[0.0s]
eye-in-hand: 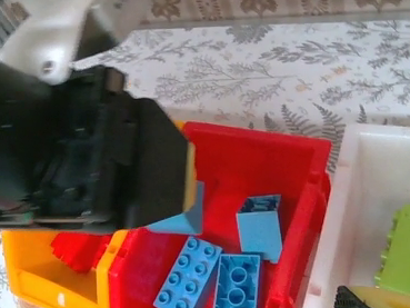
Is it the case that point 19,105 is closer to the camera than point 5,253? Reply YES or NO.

YES

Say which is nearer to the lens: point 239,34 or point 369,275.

Point 369,275

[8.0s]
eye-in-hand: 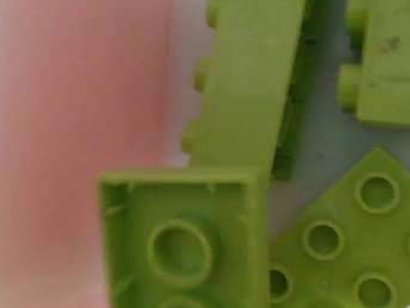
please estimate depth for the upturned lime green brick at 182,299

8.8 cm

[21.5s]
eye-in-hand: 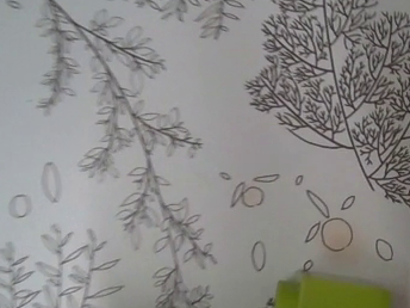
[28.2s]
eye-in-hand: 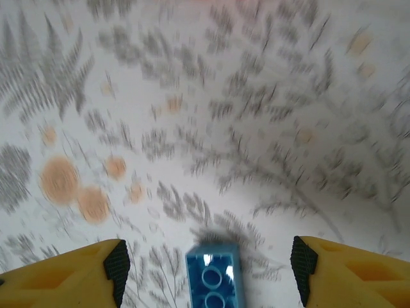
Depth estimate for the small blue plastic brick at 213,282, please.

15.8 cm

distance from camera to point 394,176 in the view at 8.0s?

10.6 cm

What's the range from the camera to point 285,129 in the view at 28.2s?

16.9 cm

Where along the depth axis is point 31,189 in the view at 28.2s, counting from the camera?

22.5 cm

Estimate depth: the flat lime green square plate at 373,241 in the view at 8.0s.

10.7 cm

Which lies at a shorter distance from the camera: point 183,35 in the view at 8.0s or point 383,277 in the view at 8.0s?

Point 383,277 in the view at 8.0s

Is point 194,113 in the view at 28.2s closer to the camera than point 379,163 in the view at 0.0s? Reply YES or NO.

YES

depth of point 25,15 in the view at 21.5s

15.2 cm

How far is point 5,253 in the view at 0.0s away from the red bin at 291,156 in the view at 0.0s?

25.3 cm

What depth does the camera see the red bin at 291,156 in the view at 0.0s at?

33.2 cm

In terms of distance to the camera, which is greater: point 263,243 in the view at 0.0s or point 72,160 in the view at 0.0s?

Point 263,243 in the view at 0.0s

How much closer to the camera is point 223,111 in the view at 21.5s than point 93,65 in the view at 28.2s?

7.4 cm

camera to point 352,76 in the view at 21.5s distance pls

13.3 cm

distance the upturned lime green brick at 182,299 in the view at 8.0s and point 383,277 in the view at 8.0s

4.7 cm

